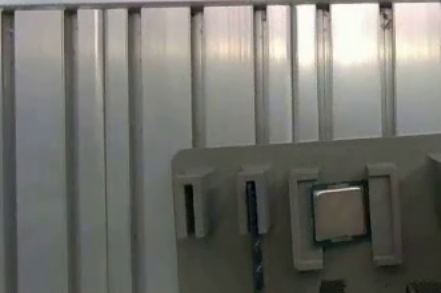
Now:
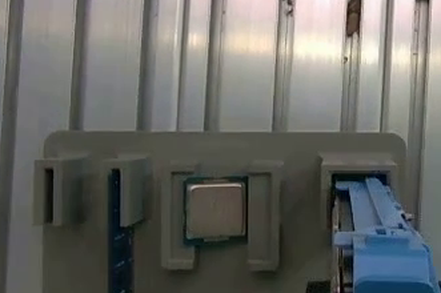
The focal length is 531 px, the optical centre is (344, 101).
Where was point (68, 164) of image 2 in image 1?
[204, 179]
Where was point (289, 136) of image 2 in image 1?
[401, 140]
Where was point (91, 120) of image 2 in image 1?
[212, 137]
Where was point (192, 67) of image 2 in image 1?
[303, 82]
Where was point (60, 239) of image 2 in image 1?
[196, 251]
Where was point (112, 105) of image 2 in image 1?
[231, 124]
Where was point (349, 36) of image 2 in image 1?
out of view
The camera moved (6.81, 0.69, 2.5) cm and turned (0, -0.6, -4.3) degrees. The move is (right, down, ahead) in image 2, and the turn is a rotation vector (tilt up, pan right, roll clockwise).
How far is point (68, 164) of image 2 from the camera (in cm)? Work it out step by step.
Match in image 1: (204, 179)
Lens distortion: small
Corrected for the turn = (204, 179) rotated by (0, 0.6, 4.3) degrees = (204, 168)
Disparity in x = 204 - 68 = 136 px
Pixels from centre = 204 - 344 = -140 px
Depth = (focal length * move right - pixels from centre * move ahead) / disparity = (531 * 6.81 - (-140) * 2.5) / 136 = (3616.11 - (-350)) / 136 = 3966.11 / 136 = 29.2 cm
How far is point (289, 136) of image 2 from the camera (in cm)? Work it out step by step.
Match in image 1: (401, 140)
Lens distortion: small
Corrected for the turn = (401, 140) rotated by (0, 0.6, 4.3) degrees = (404, 144)
Disparity in x = 404 - 289 = 115 px
Pixels from centre = 404 - 344 = 60 px
Depth = (focal length * move right - pixels from centre * move ahead) / disparity = (531 * 6.81 - 60 * 2.5) / 115 = (3616.11 - 150) / 115 = 3466.11 / 115 = 30.1 cm
